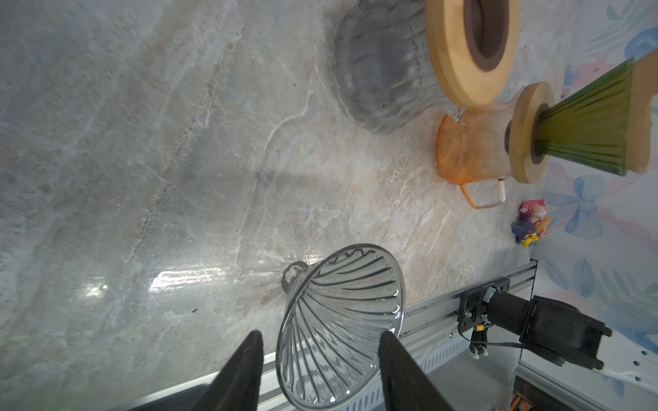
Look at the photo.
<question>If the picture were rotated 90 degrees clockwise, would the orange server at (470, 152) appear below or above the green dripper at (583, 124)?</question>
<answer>above</answer>
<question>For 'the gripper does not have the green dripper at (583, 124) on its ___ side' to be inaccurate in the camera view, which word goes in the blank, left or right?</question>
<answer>right</answer>
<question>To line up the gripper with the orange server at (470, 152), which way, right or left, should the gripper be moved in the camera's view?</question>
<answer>right</answer>
